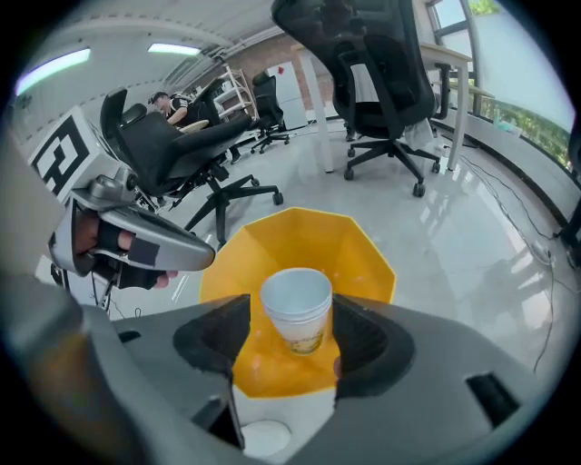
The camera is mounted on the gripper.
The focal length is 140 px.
What's the depth of the spot at pixel [274, 204] in this frame?
[1] 429 millimetres
[2] 765 millimetres

2

What's the depth of the spot at pixel [304, 197] in this frame?
[1] 1941 millimetres
[2] 734 millimetres
[3] 452 millimetres
[4] 1194 millimetres

2

What's the depth of the spot at pixel [205, 141] in this frame?
[1] 218 millimetres
[2] 126 millimetres
[3] 376 millimetres
[4] 650 millimetres

3

